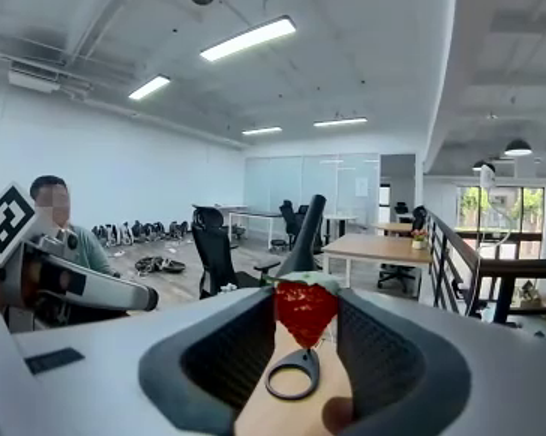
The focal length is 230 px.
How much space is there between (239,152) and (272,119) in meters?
1.393

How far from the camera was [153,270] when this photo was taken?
3395 millimetres

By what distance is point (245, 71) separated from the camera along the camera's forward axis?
392.2 centimetres

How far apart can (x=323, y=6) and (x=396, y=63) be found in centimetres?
178.7

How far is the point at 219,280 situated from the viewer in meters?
1.714

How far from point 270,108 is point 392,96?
3222 mm

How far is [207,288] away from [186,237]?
4.377 meters

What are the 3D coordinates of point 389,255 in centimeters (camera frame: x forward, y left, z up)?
(183.8, -101.4, -35.8)

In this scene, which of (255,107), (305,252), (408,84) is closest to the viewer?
(305,252)

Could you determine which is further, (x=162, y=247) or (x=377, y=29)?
(x=162, y=247)

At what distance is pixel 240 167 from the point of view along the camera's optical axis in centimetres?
663.3

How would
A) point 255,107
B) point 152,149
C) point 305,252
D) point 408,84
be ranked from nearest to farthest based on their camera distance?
1. point 305,252
2. point 408,84
3. point 152,149
4. point 255,107

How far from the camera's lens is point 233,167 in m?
6.574

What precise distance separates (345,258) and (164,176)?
496.2cm

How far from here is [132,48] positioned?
9.868ft

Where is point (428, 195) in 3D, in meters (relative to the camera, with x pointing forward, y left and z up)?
(5.453, -4.386, 0.534)

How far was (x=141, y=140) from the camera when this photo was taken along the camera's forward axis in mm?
4868

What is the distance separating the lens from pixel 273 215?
5.293m

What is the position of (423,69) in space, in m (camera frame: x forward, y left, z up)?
(2.862, -2.607, 2.577)

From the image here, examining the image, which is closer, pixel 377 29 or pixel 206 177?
pixel 377 29

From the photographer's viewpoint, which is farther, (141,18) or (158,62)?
(158,62)

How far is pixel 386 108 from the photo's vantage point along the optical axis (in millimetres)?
4517

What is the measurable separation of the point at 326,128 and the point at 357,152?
3.580 feet
